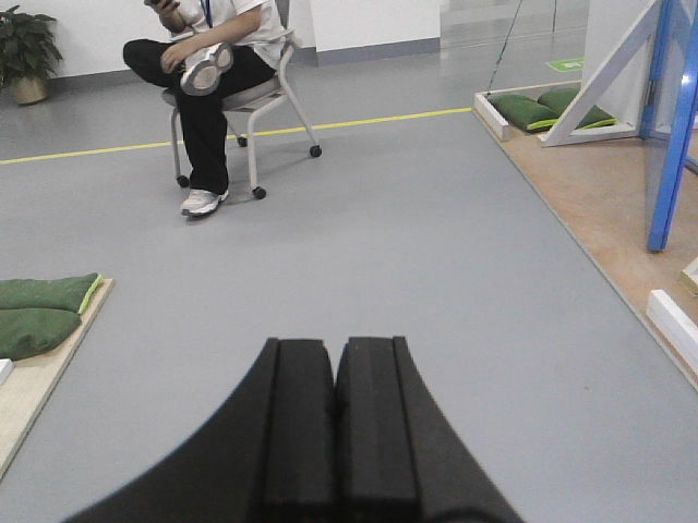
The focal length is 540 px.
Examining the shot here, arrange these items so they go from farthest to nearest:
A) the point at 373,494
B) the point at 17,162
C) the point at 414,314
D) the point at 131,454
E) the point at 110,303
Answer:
the point at 17,162
the point at 110,303
the point at 414,314
the point at 131,454
the point at 373,494

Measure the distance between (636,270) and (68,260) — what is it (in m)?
1.938

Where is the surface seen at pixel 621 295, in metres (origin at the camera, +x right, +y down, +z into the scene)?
(0.777, 0.161, 1.491)

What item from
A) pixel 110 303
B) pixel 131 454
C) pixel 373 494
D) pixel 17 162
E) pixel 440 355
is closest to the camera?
pixel 373 494

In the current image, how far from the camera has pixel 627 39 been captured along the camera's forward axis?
2.147m

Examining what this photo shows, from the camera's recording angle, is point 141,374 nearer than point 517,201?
Yes

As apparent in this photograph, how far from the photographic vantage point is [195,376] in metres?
1.423

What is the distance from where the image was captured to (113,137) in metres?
3.322

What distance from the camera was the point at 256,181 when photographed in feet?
7.691

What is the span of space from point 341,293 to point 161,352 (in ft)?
1.795

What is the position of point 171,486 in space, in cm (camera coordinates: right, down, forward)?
(-2.6, 3.9, 8.4)

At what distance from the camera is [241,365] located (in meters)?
1.425

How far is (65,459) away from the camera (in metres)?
1.238

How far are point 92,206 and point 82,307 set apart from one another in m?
0.897

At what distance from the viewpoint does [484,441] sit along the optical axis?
3.768 feet

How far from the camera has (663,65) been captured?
2.131 m

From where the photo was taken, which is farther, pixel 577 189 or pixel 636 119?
pixel 636 119

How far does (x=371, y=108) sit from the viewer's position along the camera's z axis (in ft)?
10.632

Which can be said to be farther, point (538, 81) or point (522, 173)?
point (538, 81)

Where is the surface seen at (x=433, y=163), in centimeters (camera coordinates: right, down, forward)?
(43.3, -32.9, 242.4)

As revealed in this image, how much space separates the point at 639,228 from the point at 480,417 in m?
0.956

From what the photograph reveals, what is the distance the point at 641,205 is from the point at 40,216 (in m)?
2.446

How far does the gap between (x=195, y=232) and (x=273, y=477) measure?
83.09 inches
